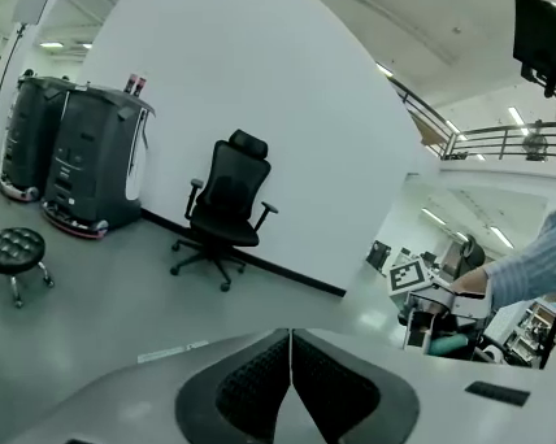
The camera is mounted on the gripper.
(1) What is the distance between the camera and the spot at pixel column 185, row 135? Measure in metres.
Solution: 1.72 meters
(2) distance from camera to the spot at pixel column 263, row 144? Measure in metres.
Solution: 1.75 meters
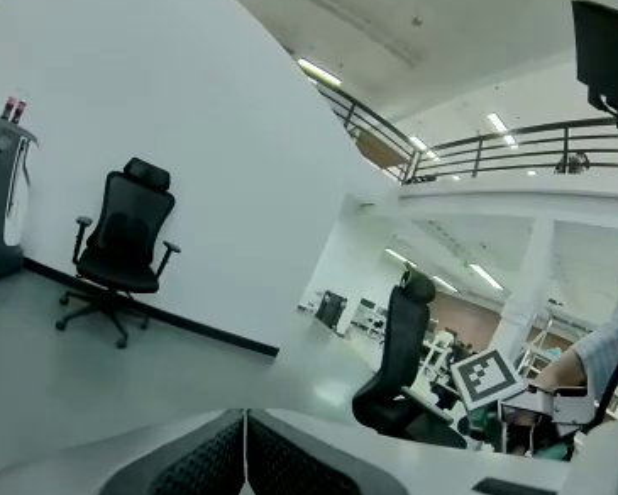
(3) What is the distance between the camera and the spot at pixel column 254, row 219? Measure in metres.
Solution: 2.12 meters
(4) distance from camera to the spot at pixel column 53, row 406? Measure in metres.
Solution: 0.57 meters
